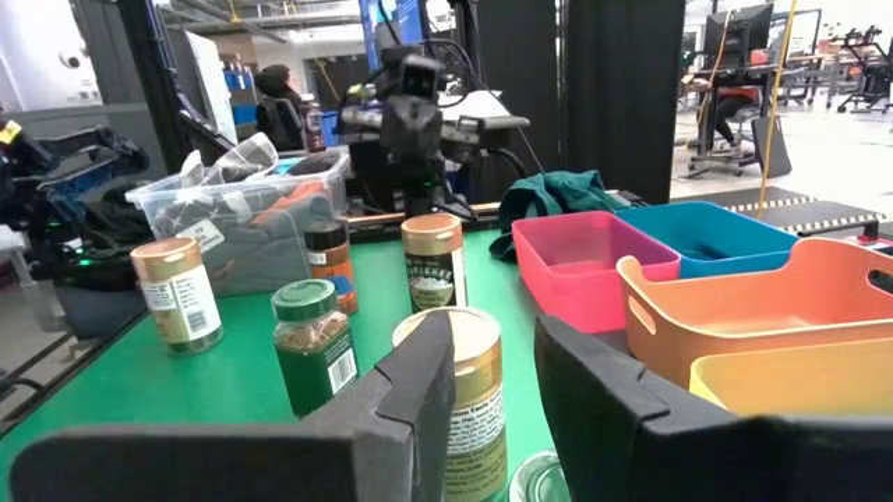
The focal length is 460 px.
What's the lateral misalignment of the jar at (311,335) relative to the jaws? 107 millimeters to the left.
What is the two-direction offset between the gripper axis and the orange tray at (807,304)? 310 millimeters to the right, 131 millimeters down.
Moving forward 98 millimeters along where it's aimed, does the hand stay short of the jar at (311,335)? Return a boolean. True
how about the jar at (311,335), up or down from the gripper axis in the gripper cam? Down.
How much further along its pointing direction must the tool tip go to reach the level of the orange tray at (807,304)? 272 millimeters.
